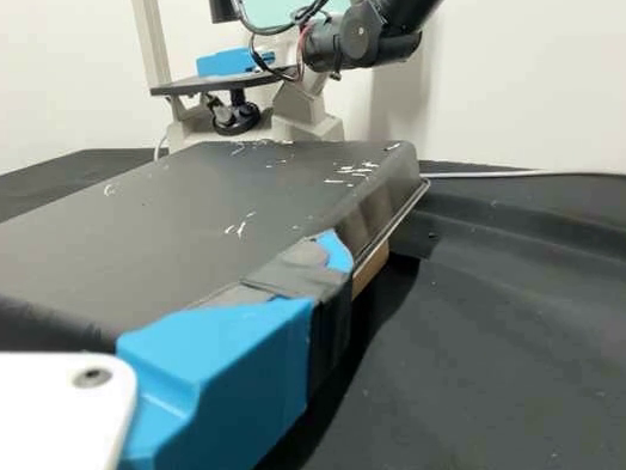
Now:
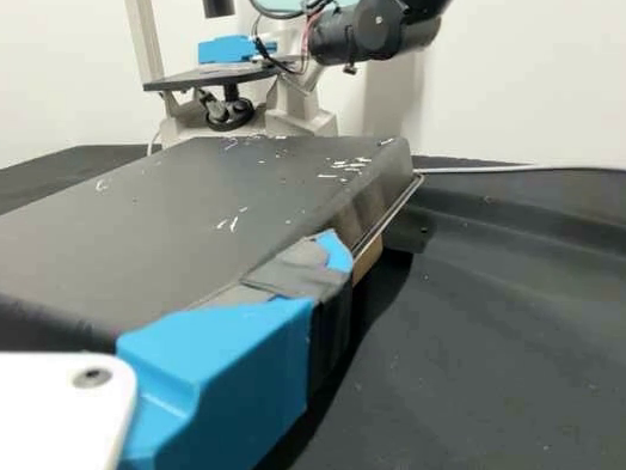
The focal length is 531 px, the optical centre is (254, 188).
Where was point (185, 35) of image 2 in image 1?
[193, 39]
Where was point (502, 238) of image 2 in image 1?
[509, 244]
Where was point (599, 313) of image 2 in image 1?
[607, 320]
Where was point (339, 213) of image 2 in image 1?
[346, 218]
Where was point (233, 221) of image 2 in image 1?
[240, 226]
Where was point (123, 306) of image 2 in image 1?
[131, 310]
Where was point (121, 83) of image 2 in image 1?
[128, 87]
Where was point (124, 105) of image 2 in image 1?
[132, 109]
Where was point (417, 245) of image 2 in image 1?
[424, 251]
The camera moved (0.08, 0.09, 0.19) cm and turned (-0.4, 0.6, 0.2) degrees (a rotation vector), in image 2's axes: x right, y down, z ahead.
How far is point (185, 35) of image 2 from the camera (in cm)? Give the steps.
In image 1: (193, 39)
Lens distortion: small
Corrected for the turn = (193, 39) rotated by (0.4, -0.6, -0.2) degrees = (187, 35)
Parallax in x = 187 - 185 = 2 px, too small to triangulate
Depth ≈ 108.8 cm
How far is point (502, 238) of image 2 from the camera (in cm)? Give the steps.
In image 1: (509, 244)
Lens distortion: small
Corrected for the turn = (509, 244) rotated by (0.4, -0.6, -0.2) degrees = (502, 239)
Parallax in y = 239 - 238 = 1 px, too small to triangulate
Depth ≈ 52.3 cm
